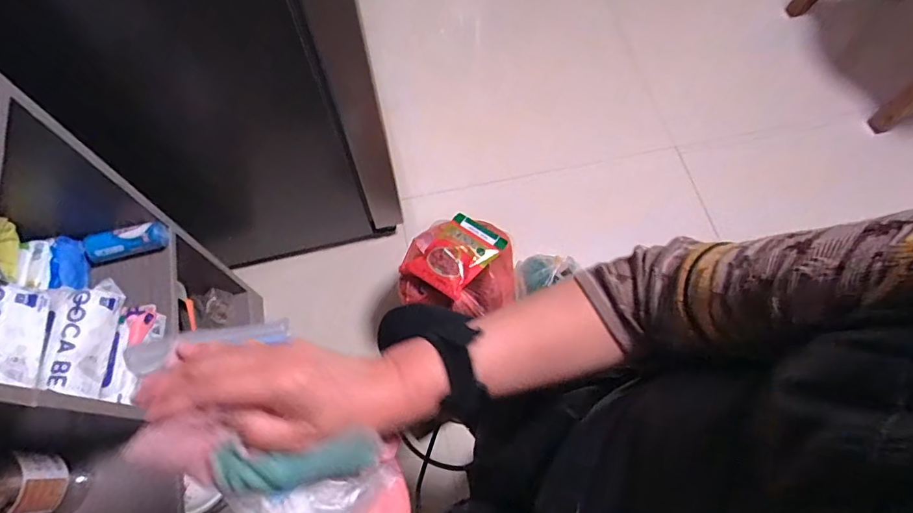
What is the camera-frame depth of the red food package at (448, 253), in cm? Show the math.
Edges: (399, 272), (511, 248)
Physical size across the view ≈ 23.2 cm
Size in the image = √((511 − 399)² + (272 − 248)²) = 115 px
Focal length ≈ 490 px
Depth = focal length × physical size ÷ size in the image = 490 × 23.2 ÷ 115 = 98.9 cm
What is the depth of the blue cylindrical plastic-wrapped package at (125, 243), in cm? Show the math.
Edges: (85, 252), (169, 232)
Physical size across the view ≈ 13.7 cm
Size in the image = √((169 − 85)² + (252 − 232)²) = 86 px
Depth = focal length × physical size ÷ size in the image = 490 × 13.7 ÷ 86 = 78.1 cm
